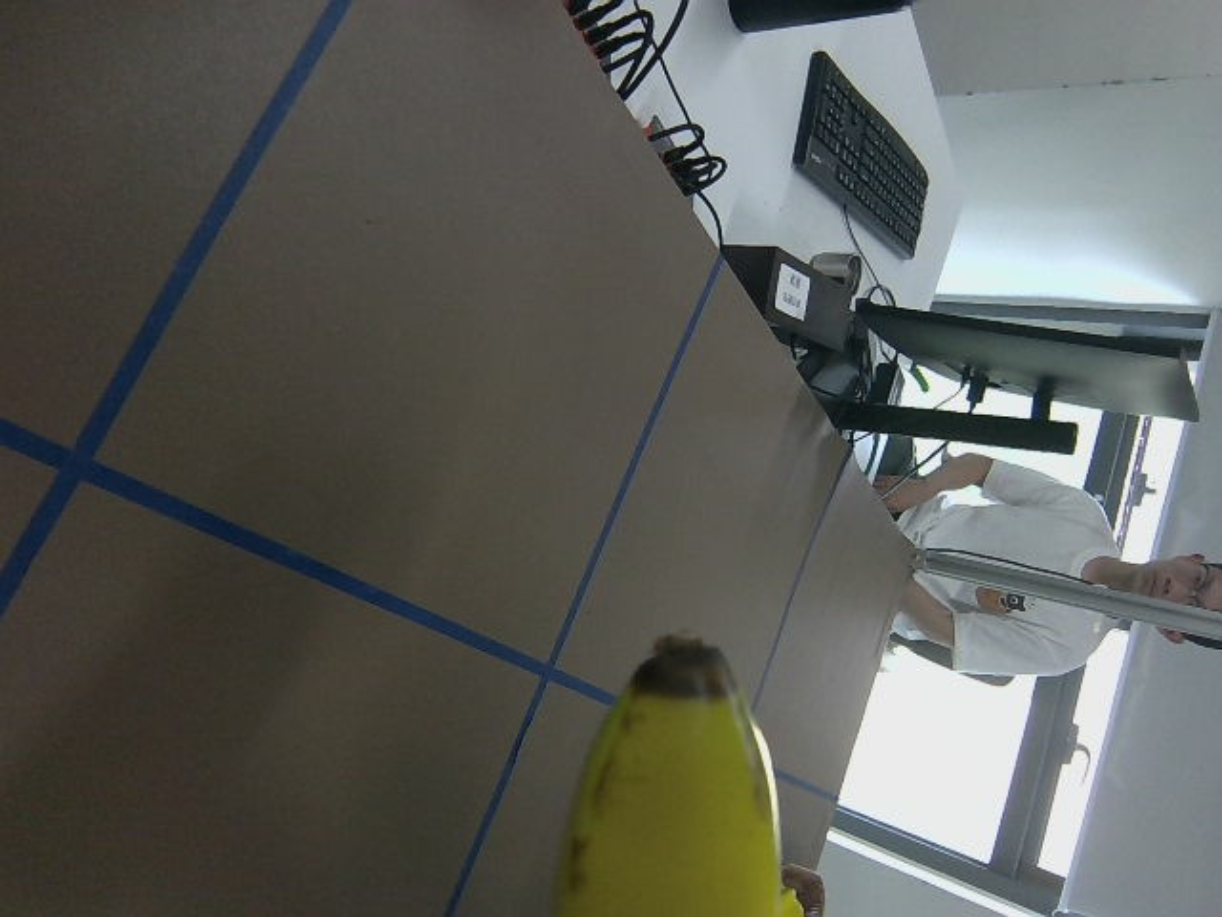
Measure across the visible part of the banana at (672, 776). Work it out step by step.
True span ≈ 3.0 cm
Endpoints: (583, 776), (772, 776)
Apparent span = 772 - 583 = 189 px
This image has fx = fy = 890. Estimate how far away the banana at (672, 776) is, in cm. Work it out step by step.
Depth = focal length * true span / apparent span = 890 * 3.0 / 189 = 14.1 cm
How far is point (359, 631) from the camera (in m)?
0.544
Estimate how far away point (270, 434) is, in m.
0.473
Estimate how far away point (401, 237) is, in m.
0.521
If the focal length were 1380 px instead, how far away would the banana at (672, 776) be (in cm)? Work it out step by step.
Depth = focal length * true span / apparent span = 1380 * 3.0 / 189 = 21.9 cm
